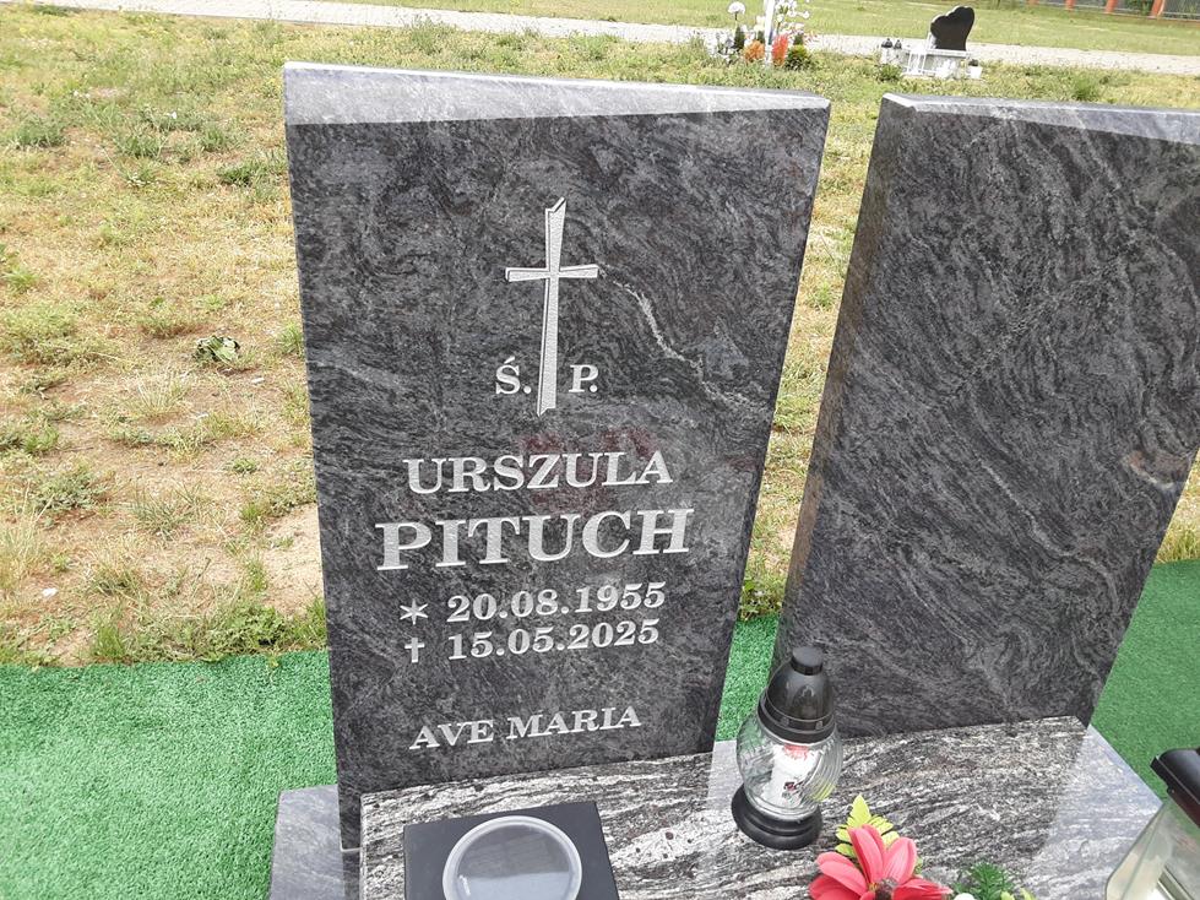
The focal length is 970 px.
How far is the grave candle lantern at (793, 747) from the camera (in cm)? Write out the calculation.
Endpoints: (799, 647), (783, 849)
True size ≈ 27.8 cm
Size in pixels = √((799 - 783)² + (849 - 647)²) = 203 px
Distance from the camera = focal length × true size / size in pixels = 970 × 27.8 / 203 = 132.8 cm
